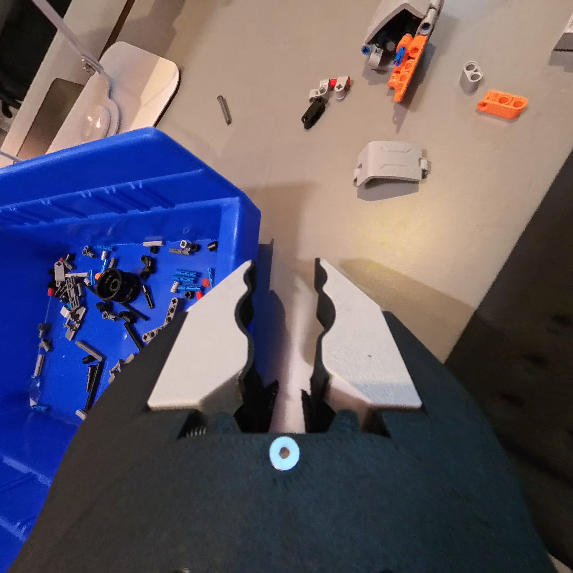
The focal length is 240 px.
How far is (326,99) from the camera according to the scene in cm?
19.3

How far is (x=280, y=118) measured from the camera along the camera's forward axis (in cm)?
20.8

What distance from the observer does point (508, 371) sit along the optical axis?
4.56 inches

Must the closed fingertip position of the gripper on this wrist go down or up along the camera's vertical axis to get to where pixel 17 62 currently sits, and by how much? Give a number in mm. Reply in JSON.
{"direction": "up", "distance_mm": 816}

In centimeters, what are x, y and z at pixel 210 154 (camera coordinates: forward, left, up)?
(23.1, 7.3, 12.6)

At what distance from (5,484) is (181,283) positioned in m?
0.17

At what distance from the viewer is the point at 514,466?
0.357 feet

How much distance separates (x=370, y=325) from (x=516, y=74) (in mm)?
195

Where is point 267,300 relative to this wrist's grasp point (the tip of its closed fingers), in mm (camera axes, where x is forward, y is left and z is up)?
(35, 15, -27)

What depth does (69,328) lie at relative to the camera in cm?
25.4

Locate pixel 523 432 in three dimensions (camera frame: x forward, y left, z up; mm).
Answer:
(110, -108, -67)

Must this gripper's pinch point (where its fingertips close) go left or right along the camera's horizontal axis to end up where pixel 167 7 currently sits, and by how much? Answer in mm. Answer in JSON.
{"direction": "left", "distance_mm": 144}

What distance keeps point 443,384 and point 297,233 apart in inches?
5.61

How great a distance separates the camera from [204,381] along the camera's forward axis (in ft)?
0.22

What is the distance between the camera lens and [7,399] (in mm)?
250

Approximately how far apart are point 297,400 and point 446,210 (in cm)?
15.9

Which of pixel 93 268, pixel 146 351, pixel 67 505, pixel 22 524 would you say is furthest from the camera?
pixel 93 268

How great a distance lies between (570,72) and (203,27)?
1.064 ft

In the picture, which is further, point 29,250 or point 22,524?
point 29,250

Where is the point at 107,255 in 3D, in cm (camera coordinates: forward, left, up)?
(25.7, 19.1, 3.4)

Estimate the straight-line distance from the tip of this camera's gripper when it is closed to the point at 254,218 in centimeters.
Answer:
3.7

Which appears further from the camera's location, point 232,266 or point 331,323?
point 232,266

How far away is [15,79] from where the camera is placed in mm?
903

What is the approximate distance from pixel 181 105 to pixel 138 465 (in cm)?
32.1

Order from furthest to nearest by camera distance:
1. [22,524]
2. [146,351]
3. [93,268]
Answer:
[93,268], [22,524], [146,351]

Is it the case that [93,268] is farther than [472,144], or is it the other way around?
[93,268]

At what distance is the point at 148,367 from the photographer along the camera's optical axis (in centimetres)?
7.1
